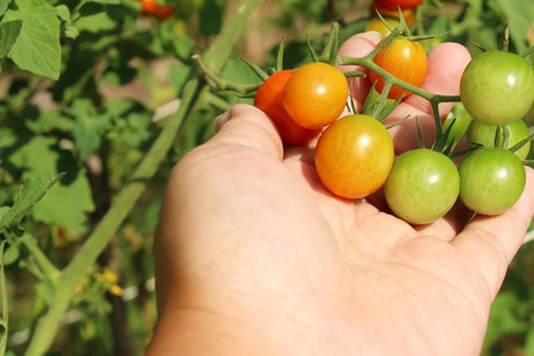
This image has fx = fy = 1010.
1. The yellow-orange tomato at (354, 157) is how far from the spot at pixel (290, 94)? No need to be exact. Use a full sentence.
The vector from the spot at pixel (290, 94) to the yellow-orange tomato at (354, 157) has a length of 3 centimeters.
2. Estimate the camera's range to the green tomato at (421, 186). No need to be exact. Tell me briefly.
The green tomato at (421, 186) sits 31 centimeters from the camera.
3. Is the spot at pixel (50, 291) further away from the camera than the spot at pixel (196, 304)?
Yes.
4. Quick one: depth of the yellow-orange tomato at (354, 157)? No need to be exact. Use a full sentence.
By my estimate, the yellow-orange tomato at (354, 157) is 31 centimeters from the camera.
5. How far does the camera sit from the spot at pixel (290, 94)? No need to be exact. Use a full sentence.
By my estimate, the spot at pixel (290, 94) is 31 centimeters from the camera.
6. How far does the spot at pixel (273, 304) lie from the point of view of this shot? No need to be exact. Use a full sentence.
From the lens, the spot at pixel (273, 304) is about 29 centimeters away.
